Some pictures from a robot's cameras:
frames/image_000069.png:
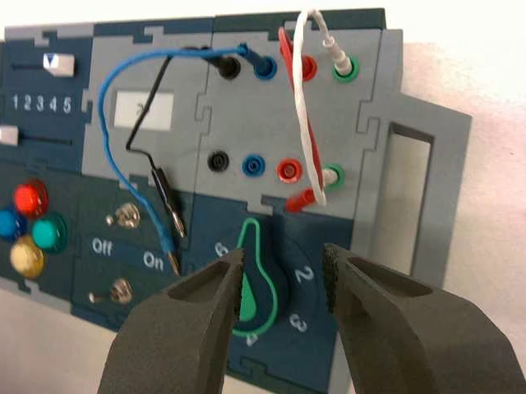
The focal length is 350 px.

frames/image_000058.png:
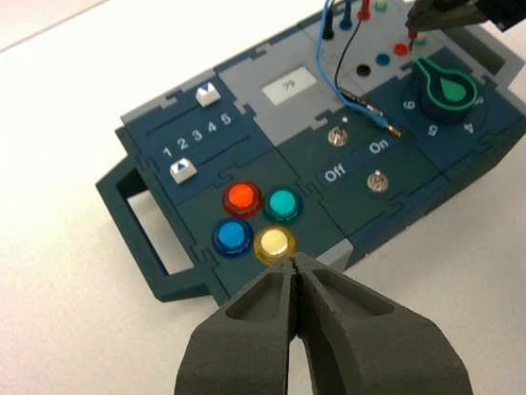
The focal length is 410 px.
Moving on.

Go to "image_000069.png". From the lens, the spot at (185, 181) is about 22.4 cm away.
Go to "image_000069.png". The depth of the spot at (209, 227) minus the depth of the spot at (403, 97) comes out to 4.4 cm.
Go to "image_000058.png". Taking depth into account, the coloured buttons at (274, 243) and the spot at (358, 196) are 8.0 cm apart.
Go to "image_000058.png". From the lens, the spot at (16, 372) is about 37.2 cm away.
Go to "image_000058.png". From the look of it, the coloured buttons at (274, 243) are 31.1 cm from the camera.
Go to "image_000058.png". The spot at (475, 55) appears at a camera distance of 38.7 cm.
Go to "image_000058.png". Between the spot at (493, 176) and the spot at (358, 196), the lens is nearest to the spot at (358, 196).
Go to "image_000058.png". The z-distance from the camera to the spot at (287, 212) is 32.2 cm.
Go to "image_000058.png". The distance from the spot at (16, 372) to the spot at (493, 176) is 50.7 cm.
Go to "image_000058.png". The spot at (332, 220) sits 32.6 cm from the camera.
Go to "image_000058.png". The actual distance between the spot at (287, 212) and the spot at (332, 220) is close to 3.7 cm.
